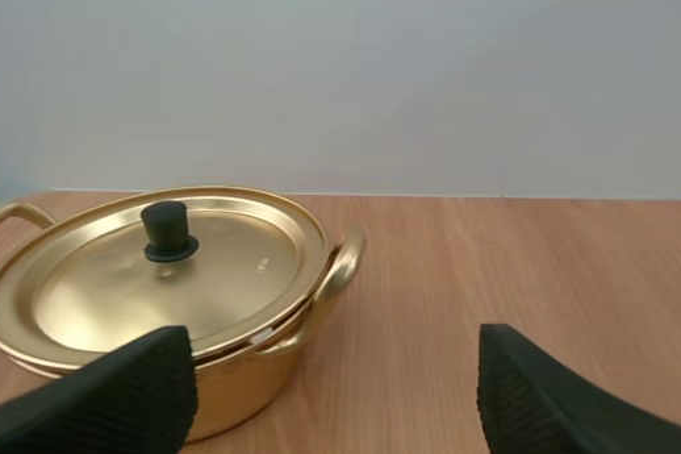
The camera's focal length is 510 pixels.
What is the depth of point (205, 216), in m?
0.313
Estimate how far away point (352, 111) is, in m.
0.461
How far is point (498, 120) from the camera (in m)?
0.467
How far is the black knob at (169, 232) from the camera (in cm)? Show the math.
True size ≈ 3.1 cm
Edges: (166, 202), (173, 261)
Size in the image = sqrt((173 - 166)^2 + (261 - 202)^2) = 59 px
Depth = focal length * true size / size in the image = 510 * 3.1 / 59 = 26.8 cm
